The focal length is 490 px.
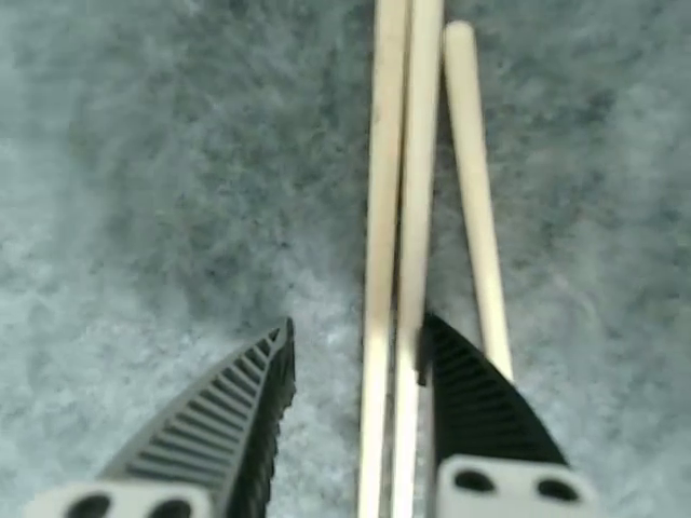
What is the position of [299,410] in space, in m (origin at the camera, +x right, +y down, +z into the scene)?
(-0.013, 0.045, 0.147)

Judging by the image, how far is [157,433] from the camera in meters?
0.09

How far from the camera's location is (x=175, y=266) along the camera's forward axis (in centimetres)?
13.1

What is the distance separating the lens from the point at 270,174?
0.407ft

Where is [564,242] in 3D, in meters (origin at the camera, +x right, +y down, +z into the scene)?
(0.058, -0.005, 0.130)

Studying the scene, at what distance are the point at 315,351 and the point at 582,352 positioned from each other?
0.08 m

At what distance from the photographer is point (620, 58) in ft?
0.38

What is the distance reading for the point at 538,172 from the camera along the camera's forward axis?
0.12 m

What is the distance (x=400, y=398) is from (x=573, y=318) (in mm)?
54

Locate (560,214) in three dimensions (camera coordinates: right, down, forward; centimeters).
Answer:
(5.6, -1.2, 12.7)

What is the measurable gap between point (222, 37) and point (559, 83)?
0.262 feet

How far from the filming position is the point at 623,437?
0.494ft

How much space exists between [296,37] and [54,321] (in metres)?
0.10

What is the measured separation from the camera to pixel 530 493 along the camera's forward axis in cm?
7.1

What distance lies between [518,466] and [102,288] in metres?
0.11

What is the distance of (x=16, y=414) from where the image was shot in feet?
0.47

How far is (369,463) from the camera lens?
14.9 centimetres

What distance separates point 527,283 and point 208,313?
0.289ft
